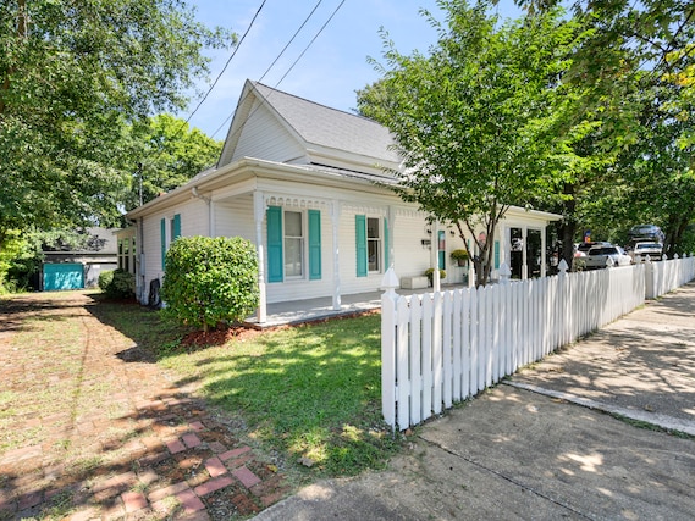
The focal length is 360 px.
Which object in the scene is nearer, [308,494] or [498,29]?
[308,494]

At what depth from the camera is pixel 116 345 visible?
20.7 ft

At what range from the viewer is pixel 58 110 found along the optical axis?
8.94 meters

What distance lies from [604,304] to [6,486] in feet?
27.9

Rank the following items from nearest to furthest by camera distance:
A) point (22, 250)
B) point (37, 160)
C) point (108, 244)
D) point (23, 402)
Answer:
point (23, 402), point (37, 160), point (22, 250), point (108, 244)

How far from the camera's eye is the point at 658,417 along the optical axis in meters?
3.24

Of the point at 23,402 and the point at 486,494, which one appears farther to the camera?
the point at 23,402

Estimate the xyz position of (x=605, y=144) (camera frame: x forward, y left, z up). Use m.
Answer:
(4.39, -3.03, 1.37)

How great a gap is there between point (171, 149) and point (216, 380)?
88.3ft

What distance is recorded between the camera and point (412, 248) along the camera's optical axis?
12.7 metres

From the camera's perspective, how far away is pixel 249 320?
6.89m

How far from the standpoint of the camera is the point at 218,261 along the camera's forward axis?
5.81 meters

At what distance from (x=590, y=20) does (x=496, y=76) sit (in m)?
1.48

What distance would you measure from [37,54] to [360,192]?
7636 mm

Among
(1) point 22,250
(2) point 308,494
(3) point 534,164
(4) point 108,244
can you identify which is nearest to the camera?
(2) point 308,494

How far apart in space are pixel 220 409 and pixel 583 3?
618cm

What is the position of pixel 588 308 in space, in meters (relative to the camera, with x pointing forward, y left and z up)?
(6.32, -4.07, -0.81)

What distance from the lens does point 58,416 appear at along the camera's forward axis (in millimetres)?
3439

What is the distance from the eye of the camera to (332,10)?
24.2ft

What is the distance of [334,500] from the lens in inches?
85.5

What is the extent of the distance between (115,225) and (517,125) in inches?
655

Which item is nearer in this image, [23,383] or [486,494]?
[486,494]

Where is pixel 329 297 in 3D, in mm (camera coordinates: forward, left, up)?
(10152, 526, -1024)
